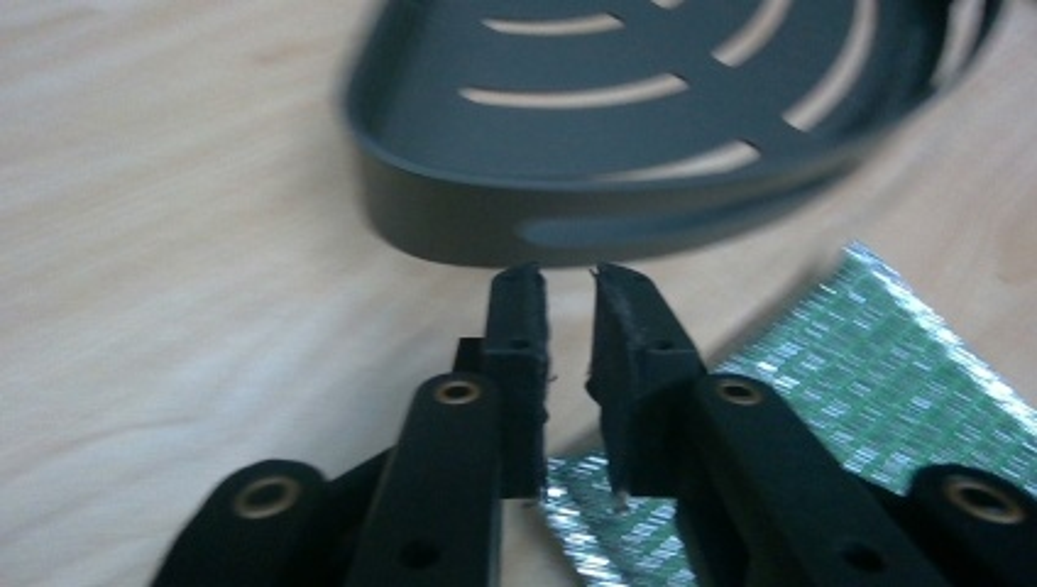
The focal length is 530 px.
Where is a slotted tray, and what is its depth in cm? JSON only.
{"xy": [585, 130], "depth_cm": 19.0}
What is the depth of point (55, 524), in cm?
11.9
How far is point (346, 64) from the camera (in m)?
0.193
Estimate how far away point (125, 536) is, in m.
0.119
